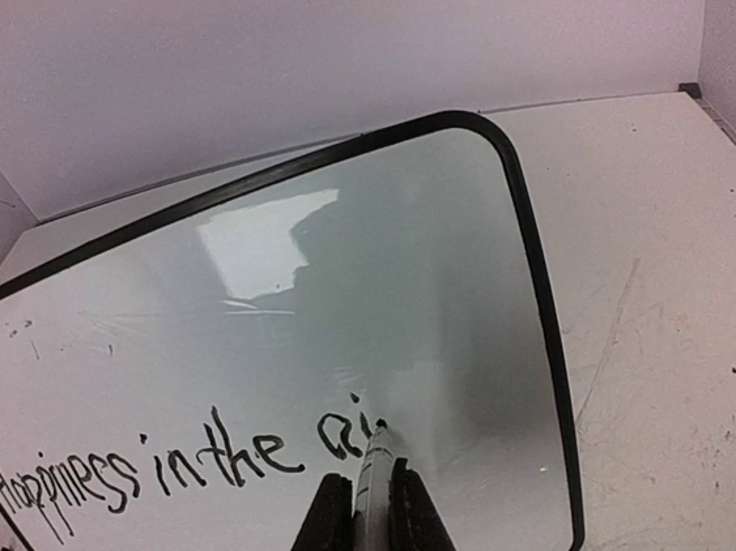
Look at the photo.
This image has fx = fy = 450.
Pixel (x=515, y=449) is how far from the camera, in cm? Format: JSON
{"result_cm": 15.5}
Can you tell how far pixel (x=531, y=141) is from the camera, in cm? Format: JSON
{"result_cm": 43.5}
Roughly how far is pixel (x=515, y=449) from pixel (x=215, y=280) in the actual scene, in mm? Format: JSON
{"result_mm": 125}
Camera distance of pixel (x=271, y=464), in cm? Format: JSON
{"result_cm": 16.0}
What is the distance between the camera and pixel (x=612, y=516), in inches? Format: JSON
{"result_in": 7.9}
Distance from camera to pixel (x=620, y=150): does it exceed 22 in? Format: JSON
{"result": false}
